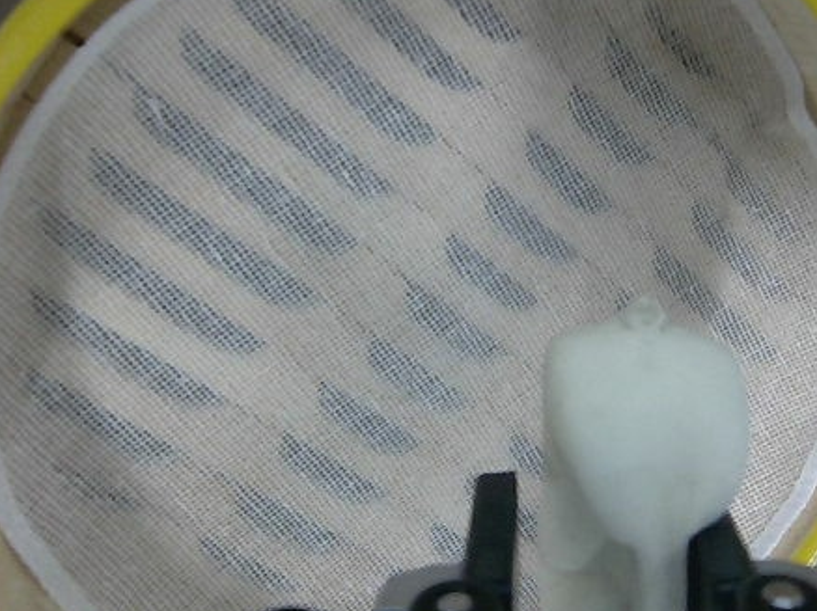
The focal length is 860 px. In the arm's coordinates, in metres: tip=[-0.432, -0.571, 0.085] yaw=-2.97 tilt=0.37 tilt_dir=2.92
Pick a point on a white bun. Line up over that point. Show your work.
White bun: at (644, 459)
Where the gripper would land: (594, 531)
Error right in the picture ≈ 0.007 m
Error up in the picture ≈ 0.017 m
Picture right, in the arm's axes = (cos(yaw), sin(yaw)) = (cos(-2.97), sin(-2.97)) = (-0.985, -0.171)
Picture up, in the arm's axes = (-sin(yaw), cos(yaw)) = (0.171, -0.985)
Move = error right · picture right + error up · picture up = 0.007 · (-0.985, -0.171) + 0.017 · (0.171, -0.985) = (-0.004, -0.018) m
New position = tip + move = (-0.432, -0.571) + (-0.004, -0.018) = (-0.436, -0.589) m
Length of the move = √((-0.004)² + (-0.018)²) = 0.018 m
Lined up to begin with (within 0.02 m)? 0.018 < 0.02, so yes
